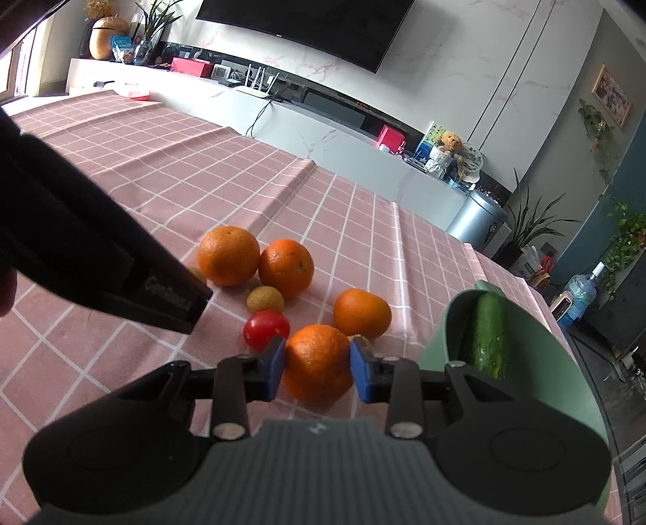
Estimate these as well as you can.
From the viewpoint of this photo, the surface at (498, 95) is 1.38 m away.
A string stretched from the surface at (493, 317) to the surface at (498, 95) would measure 1.91 m.
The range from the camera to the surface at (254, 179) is 0.38 m.
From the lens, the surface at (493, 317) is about 0.18 m away.
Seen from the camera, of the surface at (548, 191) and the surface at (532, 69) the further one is the surface at (548, 191).
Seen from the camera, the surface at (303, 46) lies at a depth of 1.44 m.
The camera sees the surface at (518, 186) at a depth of 1.67 m.
